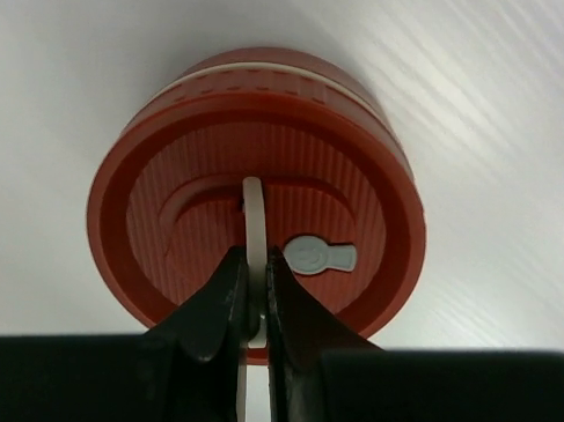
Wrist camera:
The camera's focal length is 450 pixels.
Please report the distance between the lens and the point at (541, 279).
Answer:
22.7 cm
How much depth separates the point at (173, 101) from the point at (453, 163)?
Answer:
7.2 cm
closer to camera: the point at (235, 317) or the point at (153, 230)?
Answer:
The point at (235, 317)
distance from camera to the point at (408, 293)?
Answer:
16.4 cm
